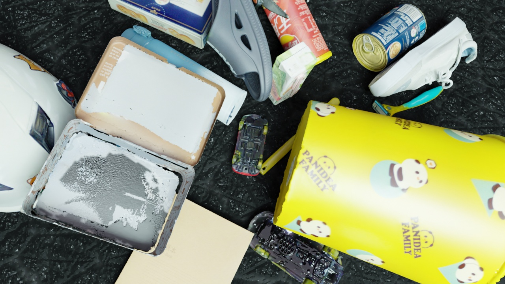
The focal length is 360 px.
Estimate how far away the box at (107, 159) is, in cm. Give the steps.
Edges: (164, 57), (76, 231)
Physical size across the line of sight ≈ 26.8 cm
Apparent size = √((164 - 76)² + (231 - 57)²) = 195 px
Distance from the camera = focal length · physical size / apparent size = 360 · 26.8 / 195 = 49.5 cm
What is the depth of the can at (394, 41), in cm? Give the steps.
Edges: (358, 61), (422, 12)
Physical size across the line of sight ≈ 14.5 cm
Apparent size = √((422 - 358)² + (61 - 12)²) = 81 px
Distance from the camera = focal length · physical size / apparent size = 360 · 14.5 / 81 = 64.4 cm
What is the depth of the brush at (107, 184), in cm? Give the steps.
Edges: (104, 140), (108, 225)
Physical size across the line of sight ≈ 12.7 cm
Apparent size = √((108 - 104)² + (225 - 140)²) = 85 px
Distance from the camera = focal length · physical size / apparent size = 360 · 12.7 / 85 = 53.8 cm
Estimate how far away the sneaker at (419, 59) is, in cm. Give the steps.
Edges: (373, 95), (467, 28)
Physical size across the line of sight ≈ 20.3 cm
Apparent size = √((467 - 373)² + (95 - 28)²) = 115 px
Distance from the camera = focal length · physical size / apparent size = 360 · 20.3 / 115 = 63.5 cm
